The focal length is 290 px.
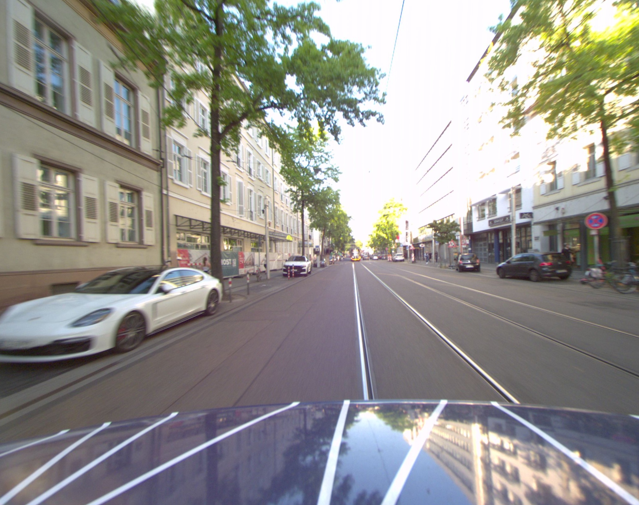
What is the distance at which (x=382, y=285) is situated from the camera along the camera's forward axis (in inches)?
590

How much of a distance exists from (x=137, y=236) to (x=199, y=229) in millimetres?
4975

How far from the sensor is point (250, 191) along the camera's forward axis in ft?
90.7

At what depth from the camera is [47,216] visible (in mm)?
11887

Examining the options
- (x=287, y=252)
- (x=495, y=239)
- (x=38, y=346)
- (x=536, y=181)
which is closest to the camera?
(x=38, y=346)

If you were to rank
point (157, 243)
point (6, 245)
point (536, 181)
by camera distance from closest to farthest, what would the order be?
point (6, 245) < point (157, 243) < point (536, 181)

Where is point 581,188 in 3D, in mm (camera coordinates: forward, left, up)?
(15572, -15615, 3823)

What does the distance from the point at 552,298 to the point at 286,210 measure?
117 ft

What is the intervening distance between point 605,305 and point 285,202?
36801 millimetres

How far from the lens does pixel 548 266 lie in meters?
12.5

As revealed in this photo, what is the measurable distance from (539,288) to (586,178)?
30.9 ft

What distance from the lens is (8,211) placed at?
8.71 m

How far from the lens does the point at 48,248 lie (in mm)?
9632

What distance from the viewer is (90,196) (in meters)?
11.1

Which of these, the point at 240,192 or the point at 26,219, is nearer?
the point at 26,219

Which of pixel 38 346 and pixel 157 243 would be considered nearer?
pixel 38 346

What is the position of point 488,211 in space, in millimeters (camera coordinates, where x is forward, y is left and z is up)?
(27256, -17116, 4158)

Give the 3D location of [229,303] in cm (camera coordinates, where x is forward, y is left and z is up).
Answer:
(1102, 323, -191)

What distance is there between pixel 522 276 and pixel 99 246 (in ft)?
62.2

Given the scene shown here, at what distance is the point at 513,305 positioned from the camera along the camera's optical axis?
7.98 m

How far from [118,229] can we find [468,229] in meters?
33.4

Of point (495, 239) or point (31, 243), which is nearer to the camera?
point (31, 243)

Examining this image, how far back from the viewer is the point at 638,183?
1208 cm
